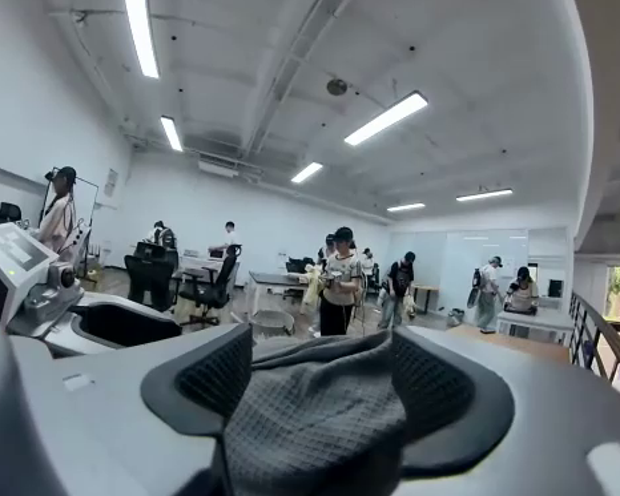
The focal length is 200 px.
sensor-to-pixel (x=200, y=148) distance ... 13.1 ft
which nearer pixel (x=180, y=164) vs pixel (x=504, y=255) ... pixel (x=504, y=255)
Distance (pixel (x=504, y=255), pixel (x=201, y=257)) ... 22.7 ft
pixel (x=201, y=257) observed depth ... 14.0 ft
